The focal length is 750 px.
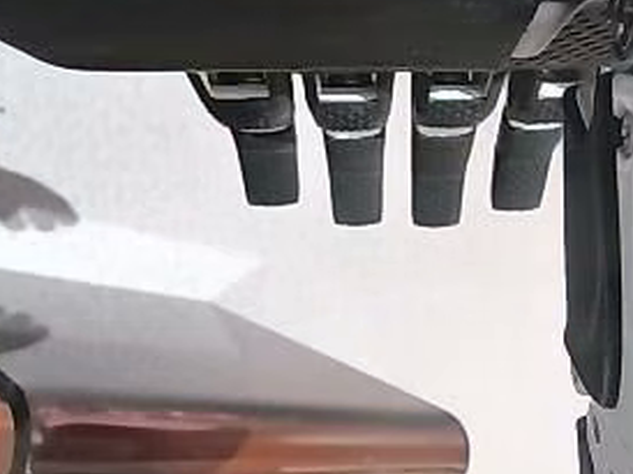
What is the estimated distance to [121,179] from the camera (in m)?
0.695

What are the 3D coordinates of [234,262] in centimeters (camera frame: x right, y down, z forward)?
(-8.0, 2.7, 75.9)

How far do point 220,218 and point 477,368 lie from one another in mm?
415

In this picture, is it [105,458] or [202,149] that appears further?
[202,149]

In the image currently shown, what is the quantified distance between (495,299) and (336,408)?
617 millimetres

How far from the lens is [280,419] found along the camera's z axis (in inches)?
14.66

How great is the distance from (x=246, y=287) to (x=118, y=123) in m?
0.196

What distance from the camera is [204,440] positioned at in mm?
339

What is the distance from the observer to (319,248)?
0.817 m

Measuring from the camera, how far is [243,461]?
1.155ft

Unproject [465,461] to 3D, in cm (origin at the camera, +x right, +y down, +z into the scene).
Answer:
(9.1, 13.8, 44.7)

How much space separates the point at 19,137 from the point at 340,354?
38.8 centimetres

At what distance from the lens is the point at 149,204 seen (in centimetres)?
70.9

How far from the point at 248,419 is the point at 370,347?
51.0 centimetres

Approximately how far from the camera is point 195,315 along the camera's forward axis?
626mm

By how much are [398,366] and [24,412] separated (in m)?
0.623

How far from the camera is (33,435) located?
296 mm

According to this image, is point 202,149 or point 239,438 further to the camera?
point 202,149

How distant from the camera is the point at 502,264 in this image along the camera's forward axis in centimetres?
98.6

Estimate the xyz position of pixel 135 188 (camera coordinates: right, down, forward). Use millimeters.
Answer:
(-161, -42, 702)
